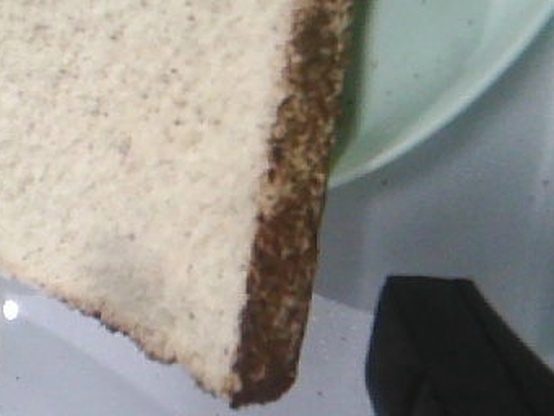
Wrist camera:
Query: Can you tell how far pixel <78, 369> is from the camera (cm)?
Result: 25.6 centimeters
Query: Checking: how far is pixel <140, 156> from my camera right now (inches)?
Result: 6.3 inches
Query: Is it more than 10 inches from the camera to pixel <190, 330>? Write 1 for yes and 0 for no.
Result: 0
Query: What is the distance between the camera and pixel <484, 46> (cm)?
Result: 14.1 centimeters
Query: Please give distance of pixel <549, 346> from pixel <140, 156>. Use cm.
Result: 8.6 centimeters
